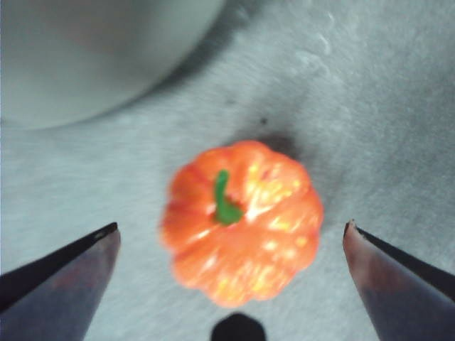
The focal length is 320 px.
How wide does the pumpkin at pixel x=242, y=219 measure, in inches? 2.9 in, roughly.
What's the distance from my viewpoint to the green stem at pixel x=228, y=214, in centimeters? 14.5 cm, roughly.
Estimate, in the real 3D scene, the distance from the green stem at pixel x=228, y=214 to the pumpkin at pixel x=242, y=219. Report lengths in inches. Looks like 0.3 in.
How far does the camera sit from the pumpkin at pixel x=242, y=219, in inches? Maybe 5.8 in.
